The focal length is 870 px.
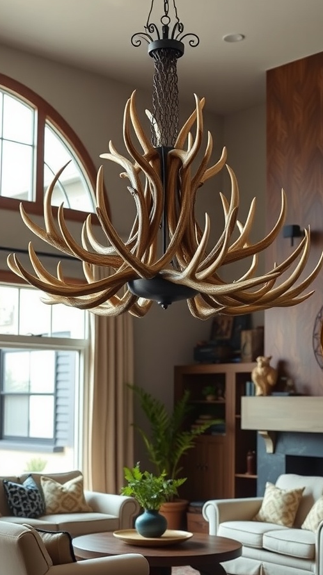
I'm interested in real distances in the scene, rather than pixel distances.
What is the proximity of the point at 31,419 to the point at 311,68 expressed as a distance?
13.7 feet

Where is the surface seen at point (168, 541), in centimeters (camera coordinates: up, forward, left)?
(-179, 613, -5)

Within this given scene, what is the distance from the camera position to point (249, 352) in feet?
28.7

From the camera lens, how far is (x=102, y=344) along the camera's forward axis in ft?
27.6

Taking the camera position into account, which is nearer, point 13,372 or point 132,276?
point 132,276

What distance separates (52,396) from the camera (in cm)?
823

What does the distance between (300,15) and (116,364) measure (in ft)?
12.0

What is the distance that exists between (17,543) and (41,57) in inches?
211

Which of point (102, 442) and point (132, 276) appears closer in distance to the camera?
point (132, 276)

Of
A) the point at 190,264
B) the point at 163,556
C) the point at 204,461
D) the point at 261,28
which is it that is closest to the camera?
the point at 190,264

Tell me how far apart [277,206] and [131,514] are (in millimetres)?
3146

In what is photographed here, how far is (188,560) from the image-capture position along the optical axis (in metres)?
5.73

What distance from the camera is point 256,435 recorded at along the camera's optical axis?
881cm

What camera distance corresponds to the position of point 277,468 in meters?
7.85

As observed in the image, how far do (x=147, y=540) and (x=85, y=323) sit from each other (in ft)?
9.27

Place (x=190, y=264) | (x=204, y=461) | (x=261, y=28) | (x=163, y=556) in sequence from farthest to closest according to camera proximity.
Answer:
1. (x=204, y=461)
2. (x=261, y=28)
3. (x=163, y=556)
4. (x=190, y=264)

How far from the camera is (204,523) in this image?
27.8ft

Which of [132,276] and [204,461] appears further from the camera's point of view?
[204,461]

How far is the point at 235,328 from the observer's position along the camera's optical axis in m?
9.36

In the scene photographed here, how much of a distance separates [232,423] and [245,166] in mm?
2861

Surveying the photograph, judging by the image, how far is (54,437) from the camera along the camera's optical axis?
8209mm

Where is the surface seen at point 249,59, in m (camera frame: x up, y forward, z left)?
(2.16, 8.26, -0.83)

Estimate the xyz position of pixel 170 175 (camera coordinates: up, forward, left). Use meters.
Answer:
(0.52, 4.08, -0.04)
